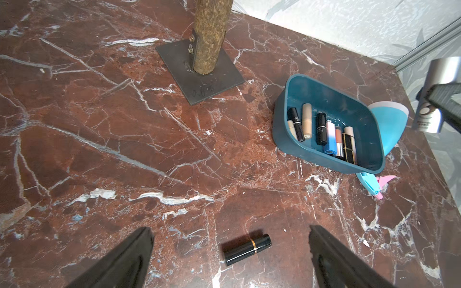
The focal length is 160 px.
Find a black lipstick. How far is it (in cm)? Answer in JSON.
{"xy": [247, 249], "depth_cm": 24.6}
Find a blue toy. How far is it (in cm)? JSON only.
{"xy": [389, 125], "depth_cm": 37.5}
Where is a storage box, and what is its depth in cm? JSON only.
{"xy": [281, 129], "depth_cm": 30.3}
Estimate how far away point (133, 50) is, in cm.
31.9
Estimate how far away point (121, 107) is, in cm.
27.7
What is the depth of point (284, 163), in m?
0.339
